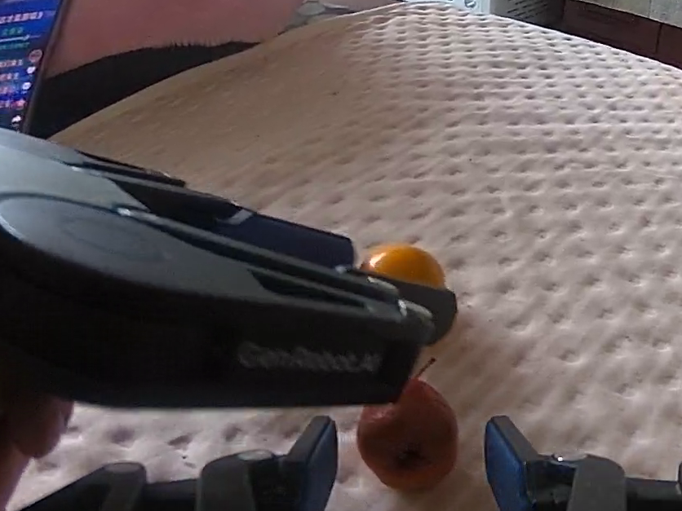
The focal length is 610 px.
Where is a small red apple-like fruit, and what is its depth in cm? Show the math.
Position in the image: (407, 442)
Opposite edges: (367, 465), (454, 414)
Size in pixels = √((454 - 367)² + (465 - 414)²) = 101 px
Actual size ≈ 2.9 cm
Distance from the camera = focal length × actual size / size in pixels = 610 × 2.9 / 101 = 17.5 cm
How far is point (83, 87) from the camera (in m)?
0.372
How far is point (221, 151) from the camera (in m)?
0.331
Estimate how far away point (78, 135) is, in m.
0.357
